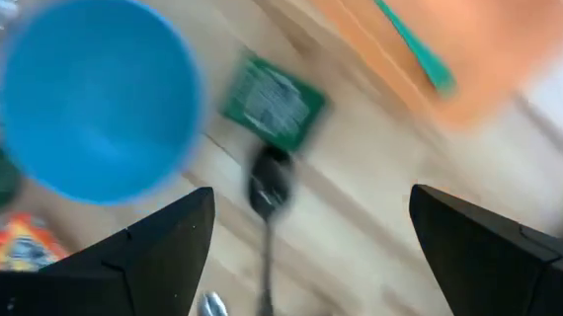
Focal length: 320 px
> How far is the green packet seen at 273,104 located from point 252,24?
(A) 8.2 centimetres
(B) 13.0 centimetres
(A)
> Give me the depth of point 403,253.
(A) 31.2 centimetres
(B) 45.7 centimetres
(A)
> Give me the range from the camera to the green packet seen at 273,104.
(A) 45.8 centimetres
(B) 26.7 centimetres
(C) 9.0 centimetres
(D) 15.5 centimetres
(B)
> What's the camera's distance to point 303,179?
(A) 57.7 centimetres
(B) 16.1 centimetres
(C) 8.5 centimetres
(D) 30.5 centimetres
(D)
> How far away from the viewer does the dark spoon seen at 267,187 sit?
(A) 19.4 centimetres
(B) 29.5 centimetres
(B)
> What distance is point 481,185 from the camera at?
(A) 30.2 centimetres
(B) 17.7 centimetres
(C) 10.4 centimetres
(A)
